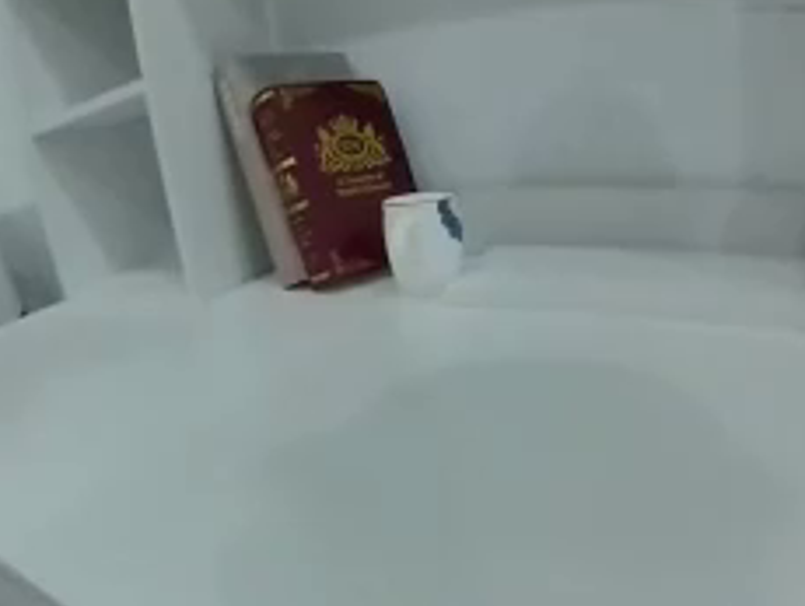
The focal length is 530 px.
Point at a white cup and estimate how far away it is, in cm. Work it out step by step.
Location: (418, 236)
Opposite edges: (423, 194), (423, 288)
Size in the image = 288 − 194 = 94 px
Physical size ≈ 8.9 cm
Depth = focal length × physical size ÷ size in the image = 530 × 8.9 ÷ 94 = 50.2 cm
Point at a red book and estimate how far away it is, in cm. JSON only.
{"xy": [337, 131], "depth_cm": 57.3}
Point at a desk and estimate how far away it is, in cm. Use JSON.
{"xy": [607, 453], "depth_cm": 24.9}
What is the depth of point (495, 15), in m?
0.538
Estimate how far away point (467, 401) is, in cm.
31.9
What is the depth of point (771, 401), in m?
0.262
